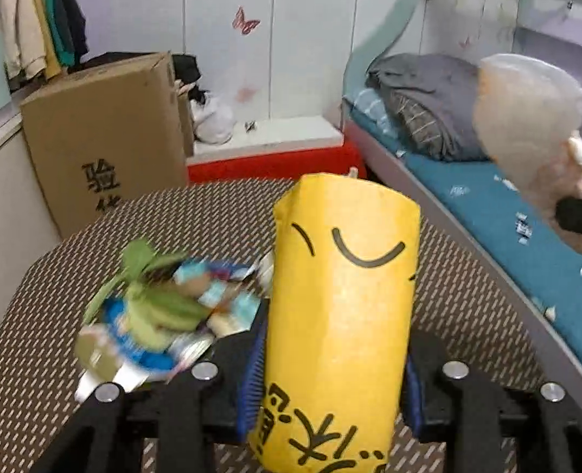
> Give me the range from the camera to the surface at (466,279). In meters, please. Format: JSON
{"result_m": 0.324}
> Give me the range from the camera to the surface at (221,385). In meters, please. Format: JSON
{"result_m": 0.075}
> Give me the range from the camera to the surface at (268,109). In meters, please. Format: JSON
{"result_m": 1.564}
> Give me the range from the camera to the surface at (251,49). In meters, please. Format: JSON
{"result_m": 1.357}
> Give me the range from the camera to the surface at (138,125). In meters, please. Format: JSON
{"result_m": 0.785}
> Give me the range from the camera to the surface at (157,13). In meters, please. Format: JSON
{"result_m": 1.135}
